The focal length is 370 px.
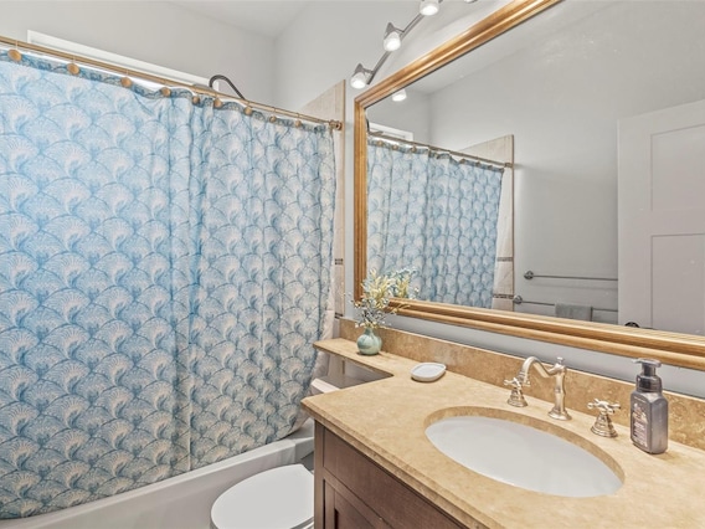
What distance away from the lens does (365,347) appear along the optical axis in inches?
57.3

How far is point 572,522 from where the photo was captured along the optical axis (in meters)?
0.53

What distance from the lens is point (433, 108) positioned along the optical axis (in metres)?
1.42

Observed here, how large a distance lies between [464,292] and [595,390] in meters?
0.52

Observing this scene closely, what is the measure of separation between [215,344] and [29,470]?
730mm

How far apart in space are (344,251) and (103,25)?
183cm

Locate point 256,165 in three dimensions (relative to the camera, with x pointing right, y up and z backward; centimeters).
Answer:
(-45, 46, -173)

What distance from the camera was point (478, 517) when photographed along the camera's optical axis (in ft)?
1.82

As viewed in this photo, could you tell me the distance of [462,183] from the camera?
135 cm

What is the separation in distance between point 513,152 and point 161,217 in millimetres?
1334

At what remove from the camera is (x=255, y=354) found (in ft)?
5.69

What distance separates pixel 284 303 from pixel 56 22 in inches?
74.3

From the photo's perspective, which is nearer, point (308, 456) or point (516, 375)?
point (516, 375)

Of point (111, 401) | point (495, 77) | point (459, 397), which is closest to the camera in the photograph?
point (459, 397)

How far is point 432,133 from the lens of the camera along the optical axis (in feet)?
4.72

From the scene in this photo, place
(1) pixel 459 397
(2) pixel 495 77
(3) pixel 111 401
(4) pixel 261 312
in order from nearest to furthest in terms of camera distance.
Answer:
(1) pixel 459 397, (2) pixel 495 77, (3) pixel 111 401, (4) pixel 261 312

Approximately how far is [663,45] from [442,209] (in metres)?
0.77

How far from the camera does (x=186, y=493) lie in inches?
62.0

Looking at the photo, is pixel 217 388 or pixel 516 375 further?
pixel 217 388

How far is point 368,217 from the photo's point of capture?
1722 millimetres

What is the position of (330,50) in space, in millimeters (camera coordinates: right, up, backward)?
(-114, 1138, -1960)

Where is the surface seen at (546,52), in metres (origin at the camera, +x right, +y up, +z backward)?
(0.56, 0.61, -1.06)

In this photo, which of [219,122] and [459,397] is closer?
[459,397]
